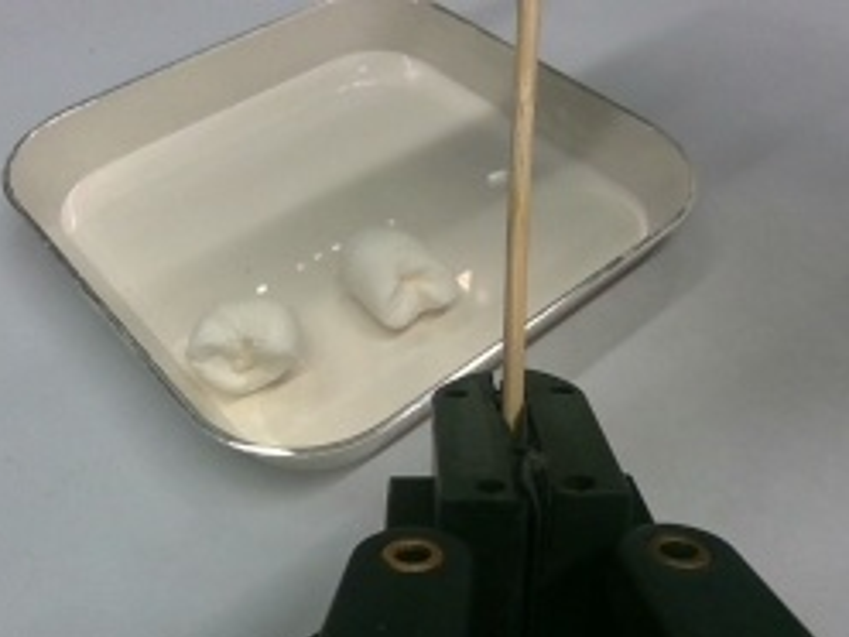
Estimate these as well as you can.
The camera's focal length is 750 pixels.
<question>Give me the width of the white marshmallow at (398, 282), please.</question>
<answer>2.6 cm.</answer>
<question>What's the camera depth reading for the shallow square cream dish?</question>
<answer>22.6 cm.</answer>
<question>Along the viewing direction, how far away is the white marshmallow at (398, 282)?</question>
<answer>18.4 cm.</answer>
